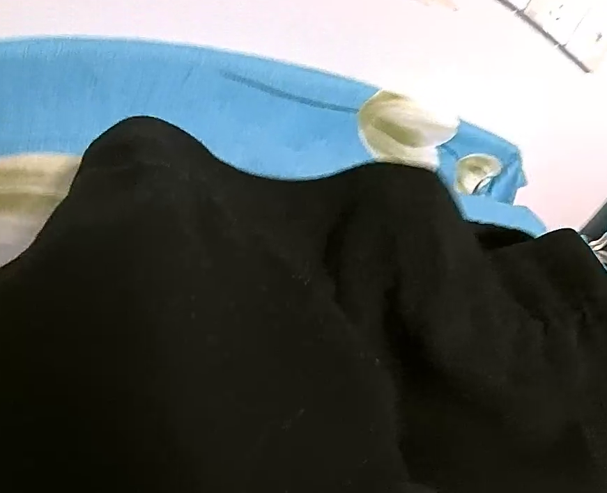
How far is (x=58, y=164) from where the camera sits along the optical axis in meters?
0.213

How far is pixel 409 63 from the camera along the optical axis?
0.370 m

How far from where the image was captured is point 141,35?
27.5 centimetres

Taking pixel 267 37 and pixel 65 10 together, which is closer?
pixel 65 10

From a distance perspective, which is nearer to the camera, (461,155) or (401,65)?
(401,65)

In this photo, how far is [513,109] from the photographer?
45.2cm

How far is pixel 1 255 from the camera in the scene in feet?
0.538

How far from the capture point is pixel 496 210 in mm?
411

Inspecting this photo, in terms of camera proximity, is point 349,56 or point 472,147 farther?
point 472,147

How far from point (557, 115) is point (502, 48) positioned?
159 millimetres

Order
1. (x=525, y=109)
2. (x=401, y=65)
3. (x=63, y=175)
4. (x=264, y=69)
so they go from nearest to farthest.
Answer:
(x=63, y=175), (x=264, y=69), (x=401, y=65), (x=525, y=109)

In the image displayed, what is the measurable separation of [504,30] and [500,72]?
0.172ft

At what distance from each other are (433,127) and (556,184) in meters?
0.319

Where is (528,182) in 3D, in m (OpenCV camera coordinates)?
(0.328, -0.111, 0.571)

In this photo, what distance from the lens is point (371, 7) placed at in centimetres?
31.6

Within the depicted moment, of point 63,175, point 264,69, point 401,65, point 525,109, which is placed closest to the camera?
point 63,175

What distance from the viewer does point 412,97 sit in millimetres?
398

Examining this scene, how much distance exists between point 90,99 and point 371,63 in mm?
234

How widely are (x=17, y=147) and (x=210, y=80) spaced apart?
0.480 ft

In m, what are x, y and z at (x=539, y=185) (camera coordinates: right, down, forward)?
(0.355, -0.111, 0.585)

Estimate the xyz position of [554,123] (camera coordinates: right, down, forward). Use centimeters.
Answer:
(32.5, -18.1, 48.5)

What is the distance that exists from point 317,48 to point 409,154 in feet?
0.494

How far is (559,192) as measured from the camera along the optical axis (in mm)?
619
